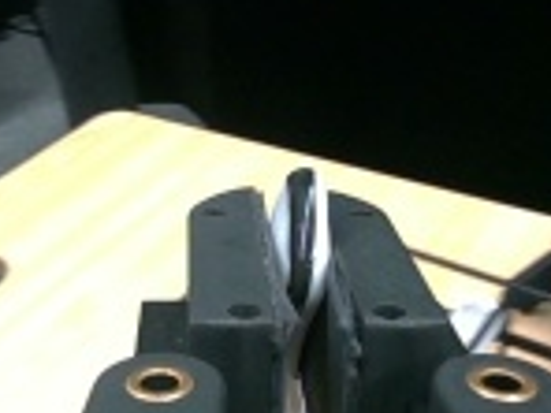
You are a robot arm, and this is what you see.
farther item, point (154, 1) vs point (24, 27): point (24, 27)
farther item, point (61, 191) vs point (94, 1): point (94, 1)
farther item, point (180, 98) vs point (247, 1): point (180, 98)
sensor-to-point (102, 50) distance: 1.6 m
